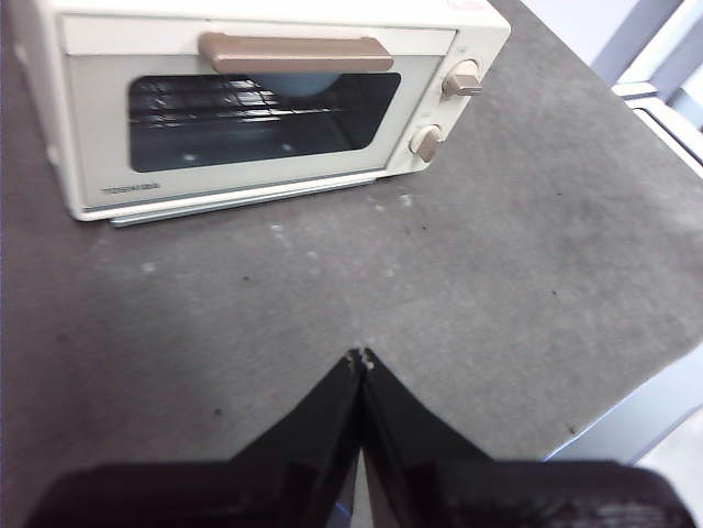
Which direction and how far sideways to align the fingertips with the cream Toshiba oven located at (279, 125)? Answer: Close to 6.7 cm to the left.
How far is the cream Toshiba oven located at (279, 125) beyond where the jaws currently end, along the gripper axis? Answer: Around 32.0 cm forward.
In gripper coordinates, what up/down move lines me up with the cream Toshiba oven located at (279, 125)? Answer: Move the gripper 3.4 cm up.
